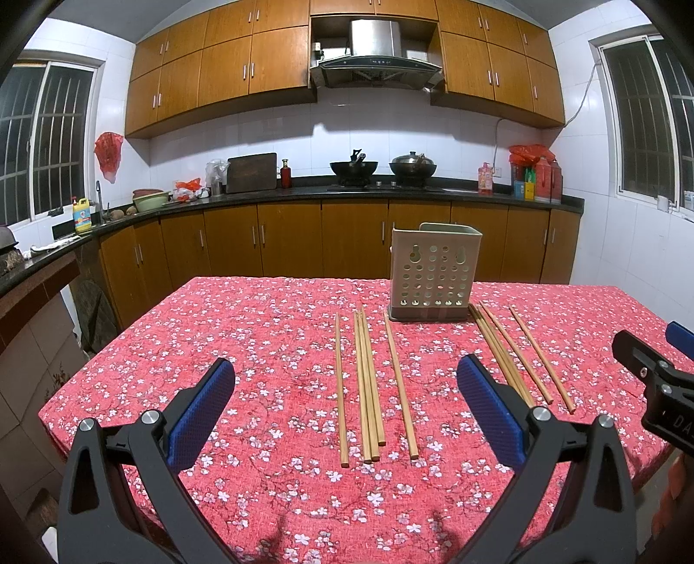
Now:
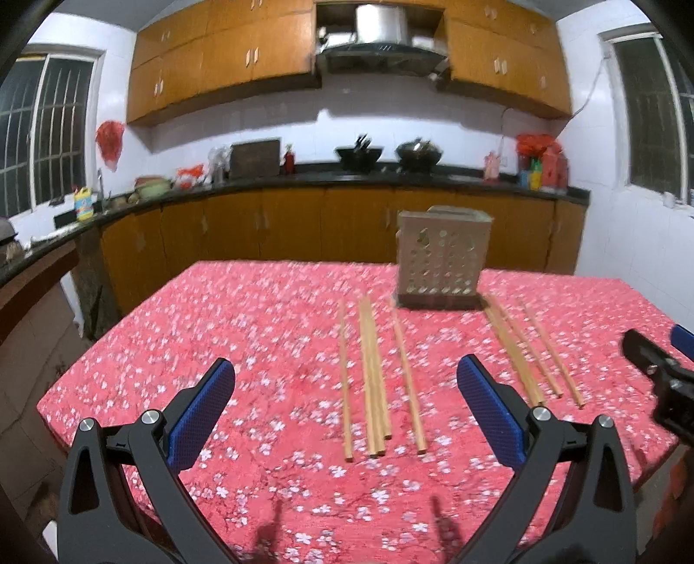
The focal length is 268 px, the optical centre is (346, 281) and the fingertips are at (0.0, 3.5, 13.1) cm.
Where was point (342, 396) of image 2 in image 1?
[338, 406]
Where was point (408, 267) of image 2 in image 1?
[402, 281]
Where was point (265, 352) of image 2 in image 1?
[263, 365]
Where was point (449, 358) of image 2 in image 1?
[441, 368]
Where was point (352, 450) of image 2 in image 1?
[348, 456]
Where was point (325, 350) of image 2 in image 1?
[322, 362]
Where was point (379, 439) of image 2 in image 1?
[373, 445]
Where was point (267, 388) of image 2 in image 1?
[266, 398]
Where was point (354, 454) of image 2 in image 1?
[350, 460]
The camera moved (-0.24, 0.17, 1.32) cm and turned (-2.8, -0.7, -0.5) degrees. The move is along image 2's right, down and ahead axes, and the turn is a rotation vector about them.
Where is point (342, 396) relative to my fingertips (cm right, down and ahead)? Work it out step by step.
Match in image 1: (338, 406)
Lens distortion: small
Corrected for the turn = (338, 406) rotated by (2.8, 0.7, 0.5) degrees = (340, 390)
Disparity in y = 390 - 396 = -6 px, too small to triangulate
Estimated depth ≈ 24.4 cm
Right of the camera ≈ -0.3 cm
Down from the camera ≈ 11.2 cm
From the fingertips = (right, down, depth) - fingertips = (-0.3, 11.2, 24.4) - (0.0, 3.5, 13.1) = (-0.3, 7.7, 11.3) cm
Is that point where the fingertips would close? no
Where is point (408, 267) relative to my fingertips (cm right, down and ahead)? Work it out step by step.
Match in image 1: (402, 281)
Lens distortion: small
Corrected for the turn = (402, 281) rotated by (2.8, 0.7, 0.5) degrees = (406, 268)
Disparity in x = 406 - 408 = -2 px, too small to triangulate
Estimated depth ≈ 37.4 cm
Right of the camera ≈ 8.9 cm
Down from the camera ≈ -2.0 cm
From the fingertips = (right, down, depth) - fingertips = (8.9, -2.0, 37.4) - (0.0, 3.5, 13.1) = (8.9, -5.5, 24.3) cm
Is that point where the fingertips would close? no
